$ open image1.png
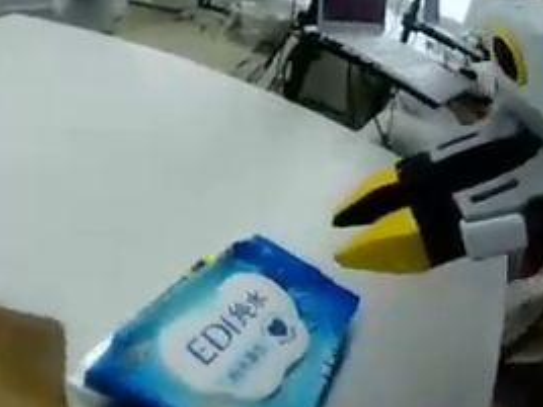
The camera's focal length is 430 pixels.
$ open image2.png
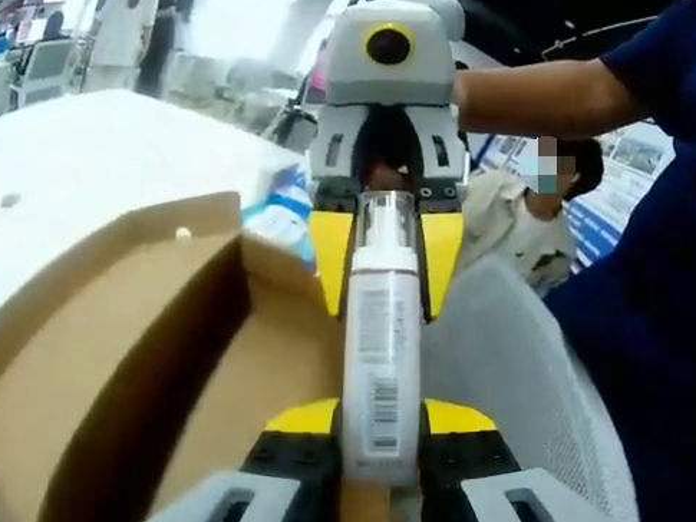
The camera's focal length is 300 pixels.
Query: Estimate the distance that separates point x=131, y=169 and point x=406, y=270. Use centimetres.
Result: about 53.3 cm
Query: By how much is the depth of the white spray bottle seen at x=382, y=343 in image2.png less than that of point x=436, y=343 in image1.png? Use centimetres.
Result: 24.3 cm
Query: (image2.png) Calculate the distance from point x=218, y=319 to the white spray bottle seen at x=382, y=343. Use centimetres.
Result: about 20.9 cm
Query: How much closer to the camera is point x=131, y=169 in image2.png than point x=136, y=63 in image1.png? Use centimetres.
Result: 27.7 cm
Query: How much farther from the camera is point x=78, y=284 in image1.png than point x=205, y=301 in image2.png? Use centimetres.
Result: 6.0 cm
